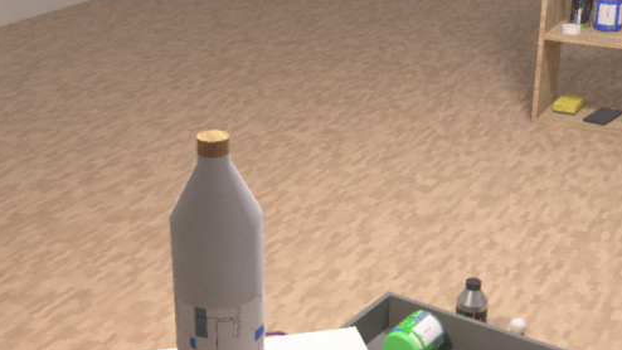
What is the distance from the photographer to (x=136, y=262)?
226.7 centimetres

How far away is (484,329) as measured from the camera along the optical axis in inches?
73.58

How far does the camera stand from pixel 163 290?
2.147 m

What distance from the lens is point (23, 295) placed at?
6.971ft

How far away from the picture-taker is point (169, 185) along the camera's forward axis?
105.67 inches

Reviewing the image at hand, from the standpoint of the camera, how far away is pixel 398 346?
1.836 metres

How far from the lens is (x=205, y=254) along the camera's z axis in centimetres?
91.4
